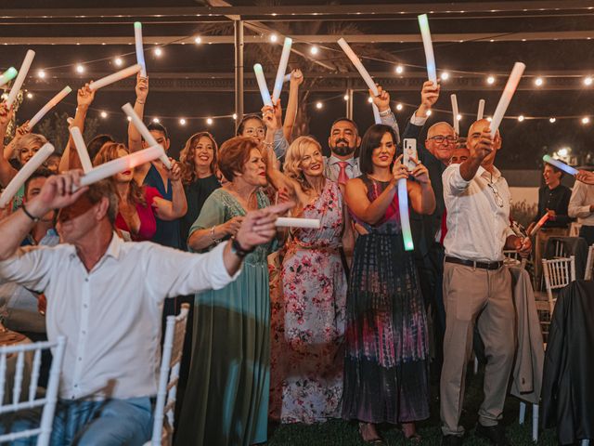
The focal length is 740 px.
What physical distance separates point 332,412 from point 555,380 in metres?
1.34

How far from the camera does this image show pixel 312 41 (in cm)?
682

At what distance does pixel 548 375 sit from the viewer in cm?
389

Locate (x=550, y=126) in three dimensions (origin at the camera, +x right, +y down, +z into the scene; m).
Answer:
(3.46, -1.31, 10.03)

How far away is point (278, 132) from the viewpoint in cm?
476

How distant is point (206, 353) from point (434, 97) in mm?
1714

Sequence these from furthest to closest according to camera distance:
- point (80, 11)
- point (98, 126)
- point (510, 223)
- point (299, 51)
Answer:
point (98, 126) → point (299, 51) → point (80, 11) → point (510, 223)

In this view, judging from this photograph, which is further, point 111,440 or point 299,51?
point 299,51

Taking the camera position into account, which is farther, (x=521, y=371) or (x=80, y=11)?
(x=80, y=11)

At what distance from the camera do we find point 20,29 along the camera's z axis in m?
6.66

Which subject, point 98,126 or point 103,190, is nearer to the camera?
point 103,190

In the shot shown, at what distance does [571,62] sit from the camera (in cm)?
766

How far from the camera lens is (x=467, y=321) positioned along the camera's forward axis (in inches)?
157

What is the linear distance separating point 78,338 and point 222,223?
1454mm

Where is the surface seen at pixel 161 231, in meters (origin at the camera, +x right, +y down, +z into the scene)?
(-0.84, 0.05, 4.59)

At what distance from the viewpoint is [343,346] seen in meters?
4.50

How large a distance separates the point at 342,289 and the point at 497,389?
106cm

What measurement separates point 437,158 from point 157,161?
198cm

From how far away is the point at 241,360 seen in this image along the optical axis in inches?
149

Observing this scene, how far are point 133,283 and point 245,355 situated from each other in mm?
1419

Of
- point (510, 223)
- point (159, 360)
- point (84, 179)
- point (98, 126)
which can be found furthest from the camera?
point (98, 126)

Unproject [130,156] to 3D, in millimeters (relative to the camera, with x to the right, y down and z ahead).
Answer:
(-489, -195, 2162)

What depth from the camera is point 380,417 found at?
13.4ft
